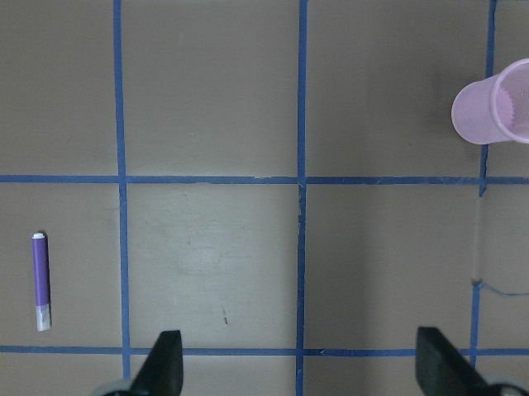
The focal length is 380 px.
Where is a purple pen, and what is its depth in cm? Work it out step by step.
Pixel: (41, 271)
Edge pixels: (39, 232), (43, 330)
Size in the image = √((43 - 39)² + (330 - 232)²) = 98 px
True size ≈ 13.8 cm
Distance = focal length × true size / size in the image = 380 × 13.8 / 98 = 53.5 cm
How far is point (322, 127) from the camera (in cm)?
50.2
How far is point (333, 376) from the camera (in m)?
0.534
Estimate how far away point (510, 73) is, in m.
0.444
